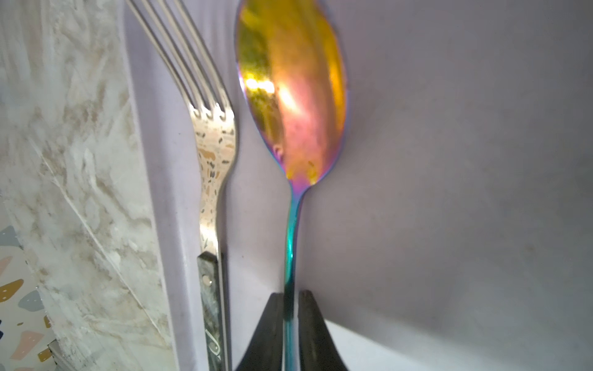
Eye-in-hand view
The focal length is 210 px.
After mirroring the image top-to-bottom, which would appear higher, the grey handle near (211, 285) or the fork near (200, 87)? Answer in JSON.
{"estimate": "the grey handle"}
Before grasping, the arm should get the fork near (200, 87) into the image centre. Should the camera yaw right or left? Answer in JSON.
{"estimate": "left"}
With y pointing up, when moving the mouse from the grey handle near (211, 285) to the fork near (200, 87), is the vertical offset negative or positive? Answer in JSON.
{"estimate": "positive"}
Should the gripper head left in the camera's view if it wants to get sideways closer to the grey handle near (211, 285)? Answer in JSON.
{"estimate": "yes"}
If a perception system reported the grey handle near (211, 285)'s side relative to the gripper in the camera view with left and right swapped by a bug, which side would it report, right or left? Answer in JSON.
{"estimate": "right"}
